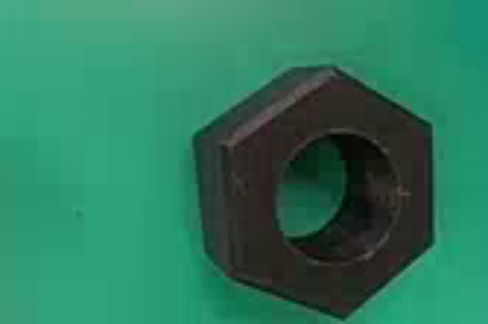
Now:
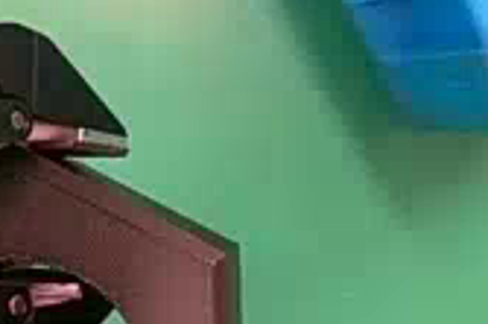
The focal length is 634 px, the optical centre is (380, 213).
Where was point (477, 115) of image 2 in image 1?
out of view
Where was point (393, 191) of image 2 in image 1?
out of view
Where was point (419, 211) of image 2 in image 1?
out of view
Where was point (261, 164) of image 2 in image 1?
out of view
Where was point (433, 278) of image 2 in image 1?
out of view
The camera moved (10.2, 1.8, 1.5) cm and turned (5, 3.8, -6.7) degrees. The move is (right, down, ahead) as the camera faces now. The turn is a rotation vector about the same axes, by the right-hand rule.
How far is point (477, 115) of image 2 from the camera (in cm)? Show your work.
In image 1: out of view, so can't triangulate
Depth ≈ 29.6 cm
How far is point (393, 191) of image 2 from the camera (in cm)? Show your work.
In image 1: out of view, so can't triangulate
Depth ≈ 36.1 cm
